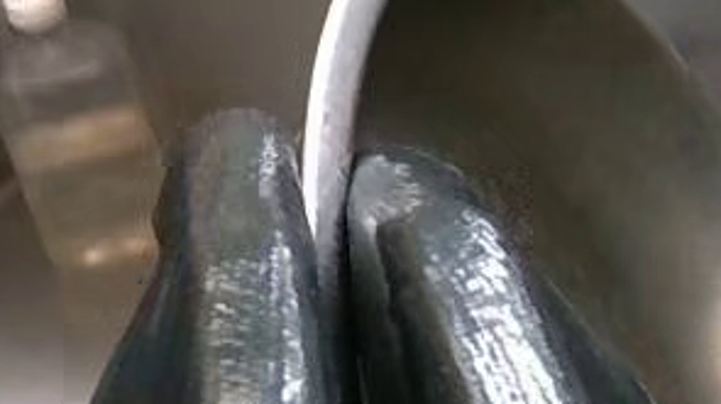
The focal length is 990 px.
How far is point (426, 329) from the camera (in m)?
0.067
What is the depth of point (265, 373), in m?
0.061
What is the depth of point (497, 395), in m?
0.061
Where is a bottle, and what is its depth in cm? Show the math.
Position in the image: (59, 82)
Edges: (7, 140), (139, 96)
Apparent size = √((139 − 7)² + (140 − 96)²) = 139 px
Real size ≈ 7.5 cm
Distance = focal length × real size ÷ apparent size = 990 × 7.5 ÷ 139 = 53.4 cm
